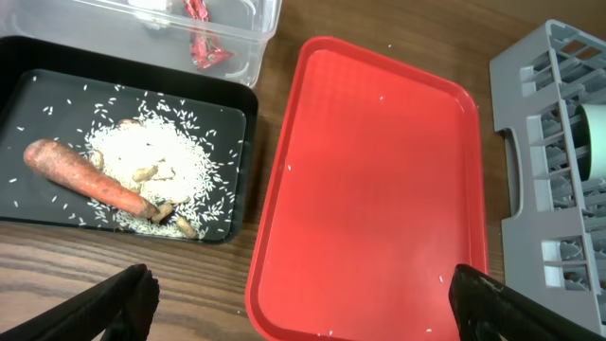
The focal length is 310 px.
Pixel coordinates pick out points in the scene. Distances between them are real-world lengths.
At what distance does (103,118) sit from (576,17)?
95.7cm

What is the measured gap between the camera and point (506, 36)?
0.597 m

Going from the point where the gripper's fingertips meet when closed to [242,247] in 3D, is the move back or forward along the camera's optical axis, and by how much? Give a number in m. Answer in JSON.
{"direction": "forward", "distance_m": 0.240}

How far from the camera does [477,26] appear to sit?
1.908ft

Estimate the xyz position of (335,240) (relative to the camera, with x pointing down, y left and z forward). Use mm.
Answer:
(81, -38, 364)

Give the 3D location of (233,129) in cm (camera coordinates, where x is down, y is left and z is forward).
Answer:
(-5.1, 8.5, 37.7)

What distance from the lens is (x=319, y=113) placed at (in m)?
0.416

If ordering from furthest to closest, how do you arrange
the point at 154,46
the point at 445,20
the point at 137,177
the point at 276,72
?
1. the point at 445,20
2. the point at 276,72
3. the point at 154,46
4. the point at 137,177

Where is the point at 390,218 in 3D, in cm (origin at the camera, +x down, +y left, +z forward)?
(6.0, -11.2, 39.4)

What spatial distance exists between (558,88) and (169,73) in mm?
506

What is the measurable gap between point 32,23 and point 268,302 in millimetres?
411

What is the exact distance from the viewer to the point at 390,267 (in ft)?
1.218

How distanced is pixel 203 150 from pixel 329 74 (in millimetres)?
211

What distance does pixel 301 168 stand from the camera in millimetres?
383

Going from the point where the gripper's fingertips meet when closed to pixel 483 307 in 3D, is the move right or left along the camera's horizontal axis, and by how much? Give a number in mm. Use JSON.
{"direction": "right", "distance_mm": 47}

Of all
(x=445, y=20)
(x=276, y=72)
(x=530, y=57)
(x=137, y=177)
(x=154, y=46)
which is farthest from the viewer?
(x=445, y=20)

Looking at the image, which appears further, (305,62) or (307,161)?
(305,62)

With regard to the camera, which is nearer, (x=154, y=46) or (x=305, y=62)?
(x=154, y=46)

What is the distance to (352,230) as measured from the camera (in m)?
0.374

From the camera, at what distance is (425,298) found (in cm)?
37.0

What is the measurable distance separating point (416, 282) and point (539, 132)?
0.281 m

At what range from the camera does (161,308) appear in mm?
296

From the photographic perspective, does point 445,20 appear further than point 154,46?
Yes

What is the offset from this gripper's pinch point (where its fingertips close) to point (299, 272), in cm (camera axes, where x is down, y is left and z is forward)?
(7.8, 0.3, 24.5)

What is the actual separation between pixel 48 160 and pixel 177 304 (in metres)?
0.180

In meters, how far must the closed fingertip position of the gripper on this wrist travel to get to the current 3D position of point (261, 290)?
0.250

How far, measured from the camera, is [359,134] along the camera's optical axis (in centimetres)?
42.3
